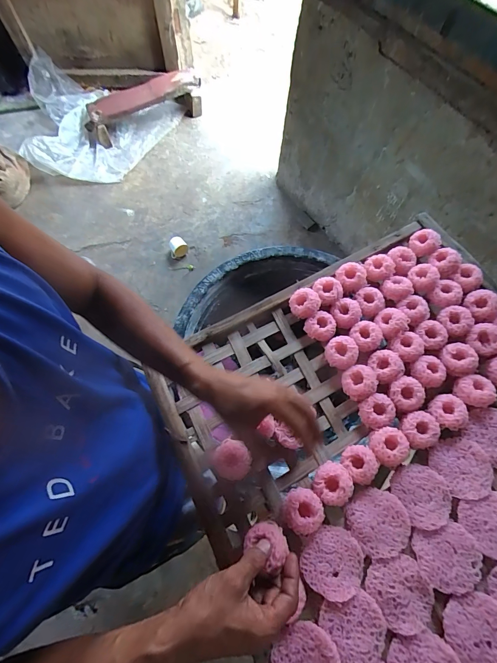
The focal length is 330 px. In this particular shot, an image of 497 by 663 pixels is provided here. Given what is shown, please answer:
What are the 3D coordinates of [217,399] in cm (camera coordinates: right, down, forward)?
(-3.8, 8.2, 40.1)

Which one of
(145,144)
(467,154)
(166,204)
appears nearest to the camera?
(467,154)

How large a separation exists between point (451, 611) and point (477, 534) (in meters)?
0.094

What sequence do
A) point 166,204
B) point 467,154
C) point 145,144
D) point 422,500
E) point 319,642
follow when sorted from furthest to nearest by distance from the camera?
point 145,144, point 166,204, point 467,154, point 422,500, point 319,642

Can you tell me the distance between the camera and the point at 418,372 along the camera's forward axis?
50.1cm

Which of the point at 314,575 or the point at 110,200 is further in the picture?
the point at 110,200

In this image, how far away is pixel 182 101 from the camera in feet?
6.659

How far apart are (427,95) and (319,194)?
0.636 meters

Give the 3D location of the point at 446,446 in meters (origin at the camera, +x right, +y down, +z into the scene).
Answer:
(0.283, 0.164, 0.470)

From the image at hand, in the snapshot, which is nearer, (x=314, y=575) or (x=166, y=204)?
(x=314, y=575)

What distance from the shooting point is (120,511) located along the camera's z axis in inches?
13.16

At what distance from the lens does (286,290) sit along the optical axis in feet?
1.891

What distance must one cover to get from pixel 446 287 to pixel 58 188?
1.978 m

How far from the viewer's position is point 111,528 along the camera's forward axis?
1.052ft

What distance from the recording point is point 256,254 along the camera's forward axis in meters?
1.029

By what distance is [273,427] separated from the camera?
467 mm

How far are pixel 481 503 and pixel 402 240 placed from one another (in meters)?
0.438

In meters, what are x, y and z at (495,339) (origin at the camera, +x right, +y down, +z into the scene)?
(0.379, 0.013, 0.505)

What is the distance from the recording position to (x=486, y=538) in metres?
0.416

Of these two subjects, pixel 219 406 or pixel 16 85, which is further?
pixel 16 85

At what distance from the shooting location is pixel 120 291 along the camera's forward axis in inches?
16.90

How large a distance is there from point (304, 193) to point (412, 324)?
3.959 feet

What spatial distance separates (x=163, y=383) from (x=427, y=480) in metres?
0.402
